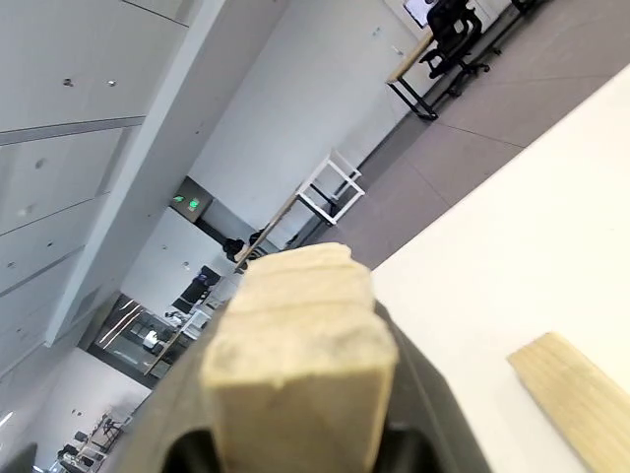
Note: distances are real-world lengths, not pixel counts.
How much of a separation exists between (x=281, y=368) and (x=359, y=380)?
0.045 feet

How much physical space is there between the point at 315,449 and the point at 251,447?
12mm

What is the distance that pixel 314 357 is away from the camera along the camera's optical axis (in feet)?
0.17

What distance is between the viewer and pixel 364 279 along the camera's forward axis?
0.257 feet

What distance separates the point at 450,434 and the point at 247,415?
0.123 ft

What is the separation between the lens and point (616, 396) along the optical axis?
16.3 cm

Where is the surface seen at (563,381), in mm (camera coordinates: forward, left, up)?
(191, -162, -78)

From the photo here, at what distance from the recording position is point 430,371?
0.220 feet

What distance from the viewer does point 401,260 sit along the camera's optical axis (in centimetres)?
48.3

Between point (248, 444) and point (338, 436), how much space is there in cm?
1.7

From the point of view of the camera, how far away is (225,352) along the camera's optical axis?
0.06 meters

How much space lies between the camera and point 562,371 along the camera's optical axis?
19.6 centimetres

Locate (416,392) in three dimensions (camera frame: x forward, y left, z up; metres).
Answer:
(0.060, -0.021, -0.027)

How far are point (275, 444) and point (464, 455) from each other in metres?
0.03

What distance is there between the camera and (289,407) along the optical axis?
0.05m

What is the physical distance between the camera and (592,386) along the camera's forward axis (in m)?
0.18

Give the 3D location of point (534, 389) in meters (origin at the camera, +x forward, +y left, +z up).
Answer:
(0.202, -0.151, -0.088)
